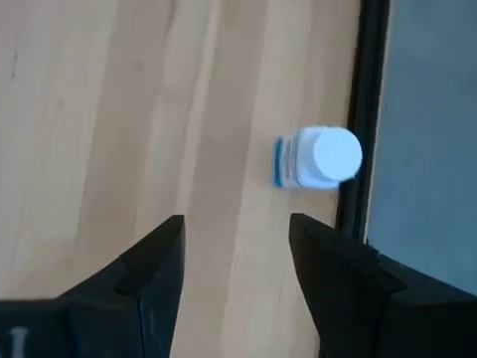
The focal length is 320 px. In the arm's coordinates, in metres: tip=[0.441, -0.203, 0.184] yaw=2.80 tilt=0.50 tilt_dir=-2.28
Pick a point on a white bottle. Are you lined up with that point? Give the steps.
White bottle: pixel (318, 156)
Going straight down, the gripper lands at: (181, 217)
Error right in the picture ≈ 0.090 m
Error up in the picture ≈ 0.045 m
Picture right, in the arm's axes = (cos(yaw), sin(yaw)) = (cos(2.80), sin(2.80)) = (-0.942, 0.335)
Picture up, in the arm's axes = (-sin(yaw), cos(yaw)) = (-0.335, -0.942)
Move = error right · picture right + error up · picture up = 0.090 · (-0.942, 0.335) + 0.045 · (-0.335, -0.942) = (-0.100, -0.012) m
Goal = tip + move = (0.441, -0.203) + (-0.100, -0.012) = (0.341, -0.215) m
Length of the move = √((-0.100)² + (-0.012)²) = 0.101 m
Lined up (within 0.02 m)? 0.101 ≥ 0.02, so no
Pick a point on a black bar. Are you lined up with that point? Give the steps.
Black bar: pixel (366, 108)
Going straight down, the gripper lands at: (181, 217)
Error right in the picture ≈ 0.181 m
Error up in the picture ≈ 0.106 m
Picture right, in the arm's axes = (cos(yaw), sin(yaw)) = (cos(2.80), sin(2.80)) = (-0.942, 0.335)
Picture up, in the arm's axes = (-sin(yaw), cos(yaw)) = (-0.335, -0.942)
Move = error right · picture right + error up · picture up = 0.181 · (-0.942, 0.335) + 0.106 · (-0.335, -0.942) = (-0.206, -0.039) m
Goal = tip + move = (0.441, -0.203) + (-0.206, -0.039) = (0.235, -0.242) m
Length of the move = √((-0.206)² + (-0.039)²) = 0.210 m
Lined up (within 0.02 m)? 0.210 ≥ 0.02, so no
